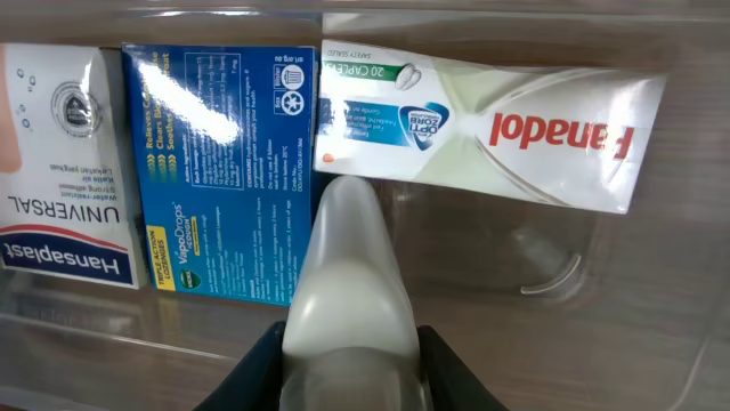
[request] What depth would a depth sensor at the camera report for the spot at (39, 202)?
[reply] About 16.3 cm from the camera.
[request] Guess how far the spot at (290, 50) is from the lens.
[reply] Roughly 13.5 cm from the viewpoint.
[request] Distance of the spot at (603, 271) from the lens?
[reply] Close to 17.2 cm.
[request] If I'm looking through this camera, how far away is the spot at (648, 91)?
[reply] Its depth is about 12.1 cm.
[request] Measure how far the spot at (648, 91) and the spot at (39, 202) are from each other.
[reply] Just about 24.5 cm.
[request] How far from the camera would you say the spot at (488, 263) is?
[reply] I'd say 18.1 cm.
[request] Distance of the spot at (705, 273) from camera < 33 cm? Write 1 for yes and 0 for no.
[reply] 1
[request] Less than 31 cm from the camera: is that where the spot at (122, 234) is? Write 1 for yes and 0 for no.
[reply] 1
